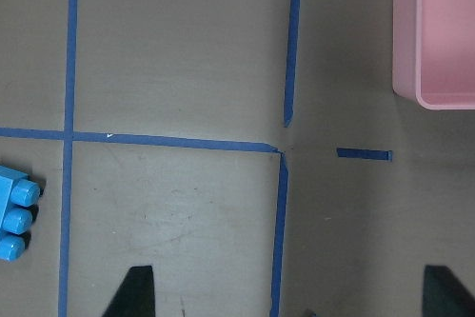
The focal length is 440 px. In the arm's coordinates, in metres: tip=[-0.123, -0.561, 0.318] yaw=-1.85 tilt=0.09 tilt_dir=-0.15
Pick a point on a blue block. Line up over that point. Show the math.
Blue block: at (0, 215)
Where the gripper would land: (275, 160)
Error right in the picture ~ -0.291 m
Error up in the picture ~ -0.049 m
Picture right, in the arm's axes = (cos(yaw), sin(yaw)) = (cos(-1.85), sin(-1.85)) = (-0.276, -0.961)
Picture up, in the arm's axes = (-sin(yaw), cos(yaw)) = (0.961, -0.276)
Move = error right * picture right + error up * picture up = -0.291 * (-0.276, -0.961) + (-0.049) * (0.961, -0.276) = (0.033, 0.293) m
New position = tip + move = (-0.123, -0.561) + (0.033, 0.293) = (-0.090, -0.268) m
Length of the move = sqrt(0.033**2 + 0.293**2) = 0.295 m
Lined up to begin with (within 0.02 m)? 0.295 >= 0.02, so no
